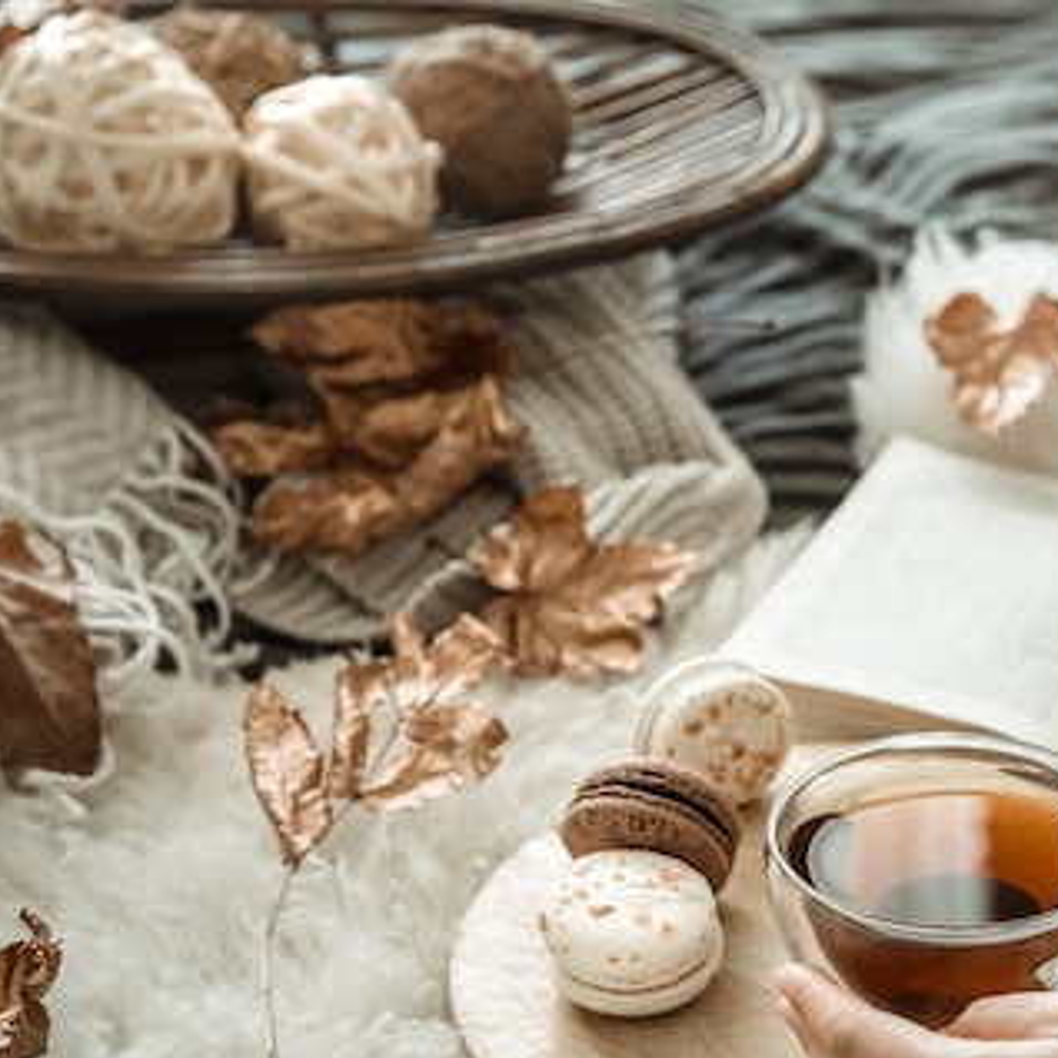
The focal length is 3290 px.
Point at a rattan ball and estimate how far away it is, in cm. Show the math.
Position in the image: (337, 168)
Endpoints: (244, 131), (437, 204)
Size in the image = √((437 - 244)² + (204 - 131)²) = 206 px
Actual size ≈ 6.9 cm
Distance = focal length × actual size / size in the image = 3290 × 6.9 / 206 = 110.2 cm
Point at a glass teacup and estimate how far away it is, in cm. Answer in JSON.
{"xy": [953, 870], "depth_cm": 88.0}
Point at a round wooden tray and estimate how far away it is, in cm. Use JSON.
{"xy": [736, 1053], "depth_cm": 87.5}
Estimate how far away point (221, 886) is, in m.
0.95
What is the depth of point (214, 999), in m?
0.91
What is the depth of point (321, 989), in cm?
91.1
